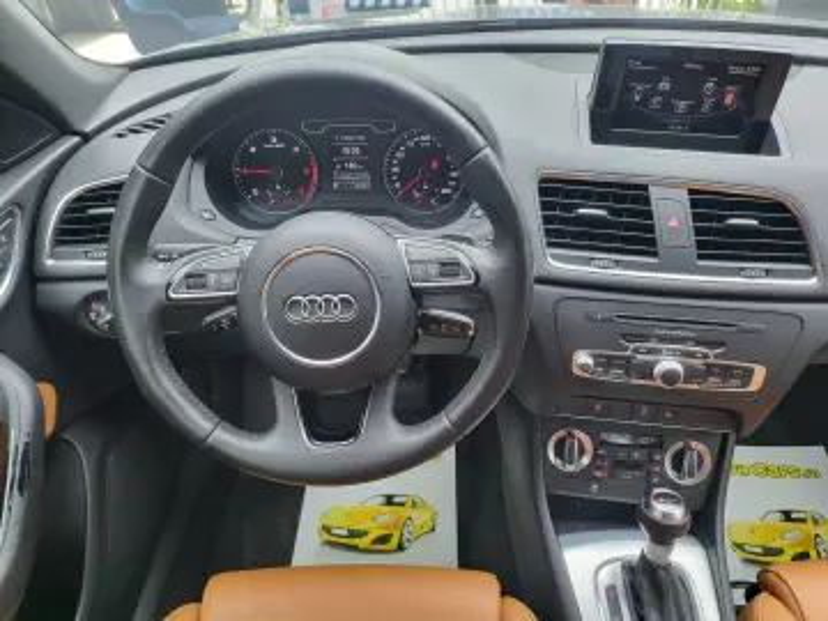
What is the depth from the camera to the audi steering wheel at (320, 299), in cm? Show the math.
Edge pixels: (107, 272), (532, 272)
True size across the line of sight ≈ 39.2 cm
Size in the image = 532 − 107 = 425 px
Focal length ≈ 570 px
Distance from the camera = focal length × true size ÷ size in the image = 570 × 39.2 ÷ 425 = 52.6 cm
